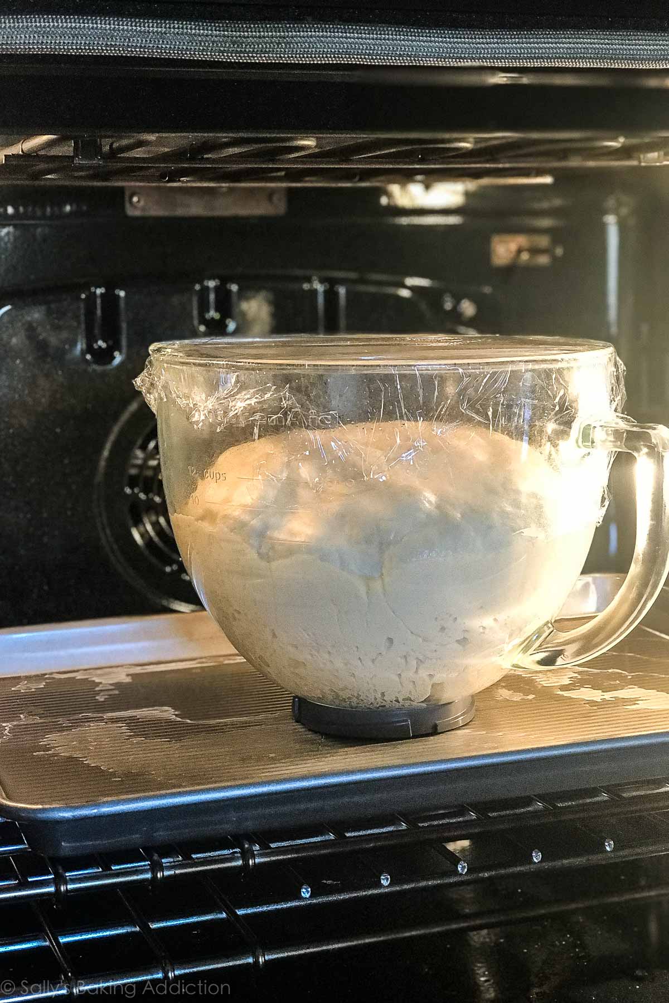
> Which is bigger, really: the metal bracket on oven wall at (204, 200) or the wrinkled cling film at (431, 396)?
wrinkled cling film
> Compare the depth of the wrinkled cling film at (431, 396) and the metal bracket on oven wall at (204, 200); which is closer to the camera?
wrinkled cling film
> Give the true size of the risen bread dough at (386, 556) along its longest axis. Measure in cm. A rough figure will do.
20
